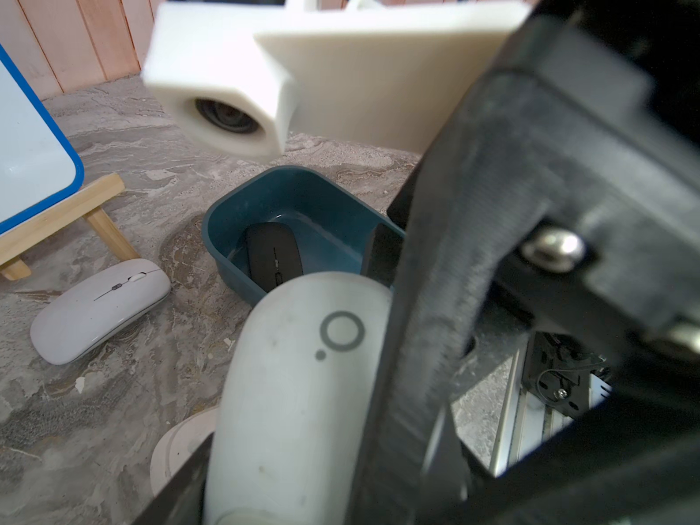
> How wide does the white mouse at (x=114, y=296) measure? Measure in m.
0.055
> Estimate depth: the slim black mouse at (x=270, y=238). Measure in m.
0.338
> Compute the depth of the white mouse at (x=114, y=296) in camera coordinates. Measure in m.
0.260
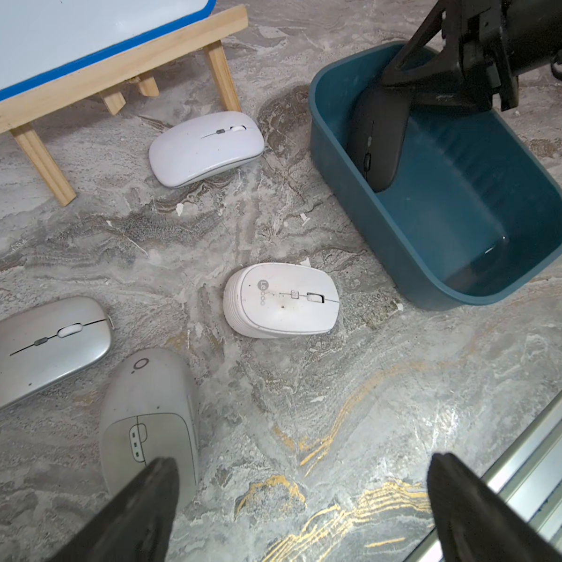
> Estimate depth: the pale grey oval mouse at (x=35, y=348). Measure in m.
0.226
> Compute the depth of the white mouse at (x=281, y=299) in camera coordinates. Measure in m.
0.250
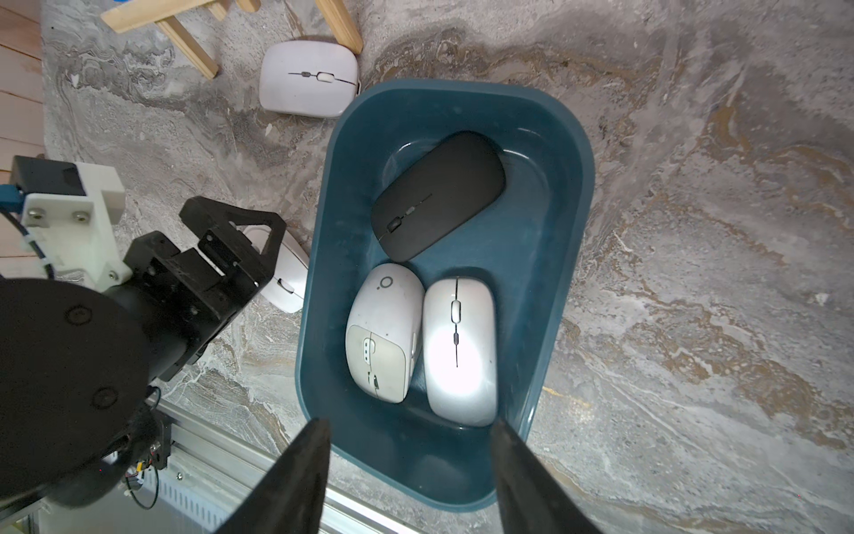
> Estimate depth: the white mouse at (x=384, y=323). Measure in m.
0.232
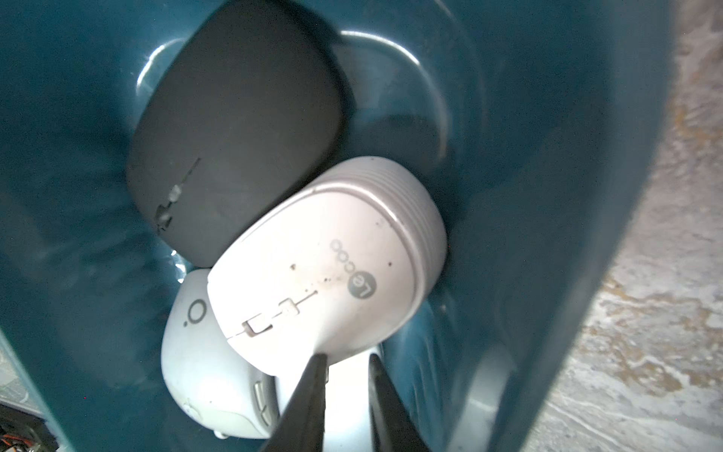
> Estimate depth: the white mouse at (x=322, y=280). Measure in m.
0.083
